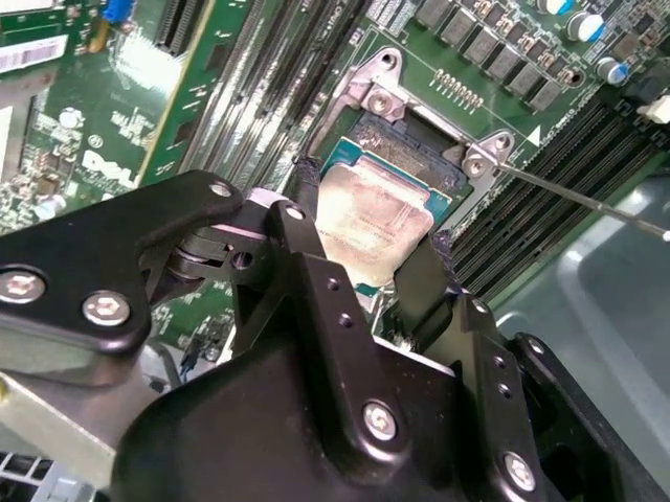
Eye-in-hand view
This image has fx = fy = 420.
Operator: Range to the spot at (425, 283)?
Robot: It's roughly 13.8 centimeters from the lens.
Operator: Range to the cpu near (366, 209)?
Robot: It's roughly 14.2 centimeters from the lens.
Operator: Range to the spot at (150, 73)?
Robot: It's roughly 15.2 centimeters from the lens.
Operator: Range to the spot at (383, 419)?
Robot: It's roughly 6.2 centimeters from the lens.
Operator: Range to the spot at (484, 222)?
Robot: It's roughly 18.4 centimeters from the lens.
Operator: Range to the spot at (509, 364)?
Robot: It's roughly 9.4 centimeters from the lens.
